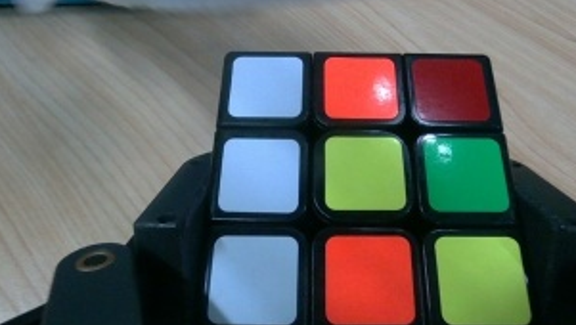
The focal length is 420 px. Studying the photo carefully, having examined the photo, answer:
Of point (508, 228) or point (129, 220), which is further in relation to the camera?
point (129, 220)

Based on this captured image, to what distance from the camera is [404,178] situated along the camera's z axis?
0.213 ft

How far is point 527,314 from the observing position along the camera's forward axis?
0.193 ft

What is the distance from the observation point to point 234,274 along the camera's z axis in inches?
2.45

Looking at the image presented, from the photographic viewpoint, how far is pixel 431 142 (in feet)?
0.221

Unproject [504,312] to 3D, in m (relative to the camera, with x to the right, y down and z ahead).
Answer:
(0.031, 0.022, 0.058)

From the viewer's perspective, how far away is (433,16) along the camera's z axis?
0.225 meters

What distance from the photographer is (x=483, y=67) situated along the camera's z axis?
0.236 feet

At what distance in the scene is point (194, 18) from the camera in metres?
0.227

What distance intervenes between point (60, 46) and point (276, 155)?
0.645ft

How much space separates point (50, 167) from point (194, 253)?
143mm

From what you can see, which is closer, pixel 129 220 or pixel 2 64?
pixel 129 220

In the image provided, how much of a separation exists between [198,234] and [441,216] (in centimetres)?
3.8

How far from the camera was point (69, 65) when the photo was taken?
210 millimetres

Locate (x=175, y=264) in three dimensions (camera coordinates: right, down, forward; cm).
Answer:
(-1.7, 1.5, 6.3)

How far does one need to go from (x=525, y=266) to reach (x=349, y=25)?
7.22 inches

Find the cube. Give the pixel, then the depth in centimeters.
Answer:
[362, 192], 6.4 centimeters
